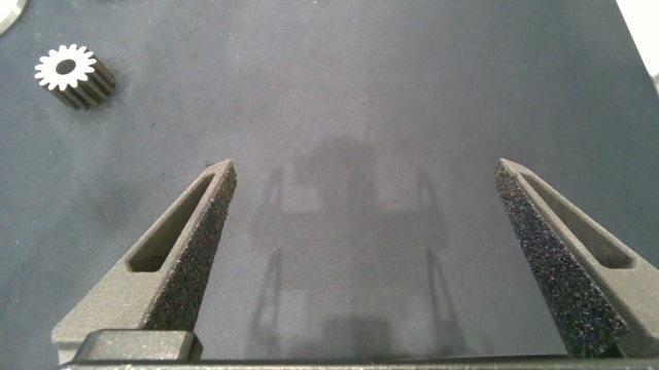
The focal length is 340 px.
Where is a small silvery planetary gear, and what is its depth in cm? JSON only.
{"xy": [74, 76], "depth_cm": 24.3}
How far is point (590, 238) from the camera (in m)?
0.09
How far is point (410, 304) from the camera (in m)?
0.21
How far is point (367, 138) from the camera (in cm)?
25.6
